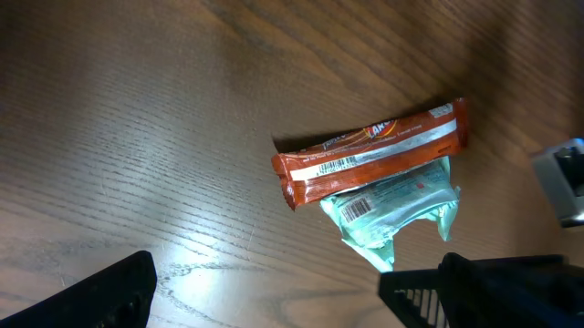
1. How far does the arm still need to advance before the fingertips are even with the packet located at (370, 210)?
It's 13.3 cm.
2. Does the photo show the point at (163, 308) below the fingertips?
Yes.
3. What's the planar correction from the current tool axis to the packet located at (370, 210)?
Go 6.3 cm to the right and 7.0 cm down.
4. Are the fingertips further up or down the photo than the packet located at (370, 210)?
In the photo, the fingertips appear further down.
